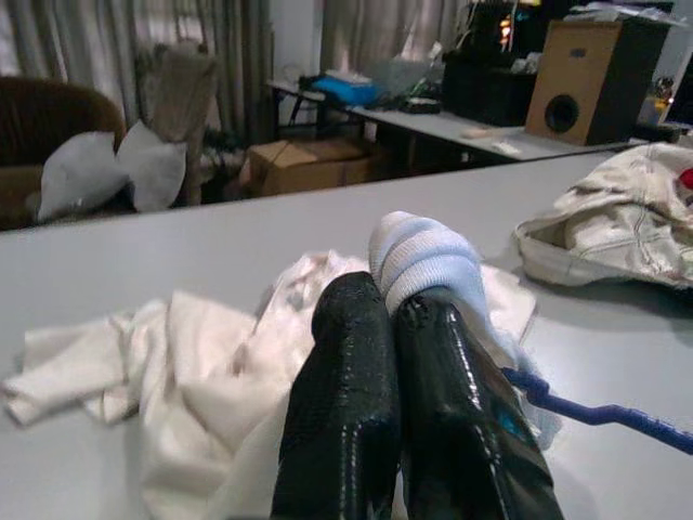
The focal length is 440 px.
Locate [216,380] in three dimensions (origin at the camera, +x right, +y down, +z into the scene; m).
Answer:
(-0.101, 0.091, 0.330)

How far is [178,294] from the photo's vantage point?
424 mm

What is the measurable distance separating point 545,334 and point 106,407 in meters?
0.41

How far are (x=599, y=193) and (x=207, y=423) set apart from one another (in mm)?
563

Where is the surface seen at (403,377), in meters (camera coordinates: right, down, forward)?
(0.009, 0.019, 0.070)

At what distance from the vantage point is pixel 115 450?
0.969 feet

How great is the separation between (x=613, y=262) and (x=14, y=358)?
0.62 meters

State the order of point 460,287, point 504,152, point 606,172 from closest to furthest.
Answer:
point 460,287, point 606,172, point 504,152

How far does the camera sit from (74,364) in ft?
1.18

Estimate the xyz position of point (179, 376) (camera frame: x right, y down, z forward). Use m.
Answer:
(-0.128, 0.087, 0.327)

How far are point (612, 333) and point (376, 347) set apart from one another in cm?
48.9

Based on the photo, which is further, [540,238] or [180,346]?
[540,238]

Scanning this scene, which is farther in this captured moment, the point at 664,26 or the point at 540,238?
the point at 664,26

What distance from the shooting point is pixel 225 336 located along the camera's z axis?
0.38 m

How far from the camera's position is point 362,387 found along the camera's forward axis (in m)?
0.06

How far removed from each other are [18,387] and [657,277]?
631 millimetres

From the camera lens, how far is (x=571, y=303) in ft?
1.68

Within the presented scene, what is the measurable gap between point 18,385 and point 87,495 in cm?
11.8

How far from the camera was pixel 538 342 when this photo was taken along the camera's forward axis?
44.3 centimetres

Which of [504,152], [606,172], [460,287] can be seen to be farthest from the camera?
[504,152]

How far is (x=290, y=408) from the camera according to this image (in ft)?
0.22

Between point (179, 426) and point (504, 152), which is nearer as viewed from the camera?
point (179, 426)

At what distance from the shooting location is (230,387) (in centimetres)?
32.4
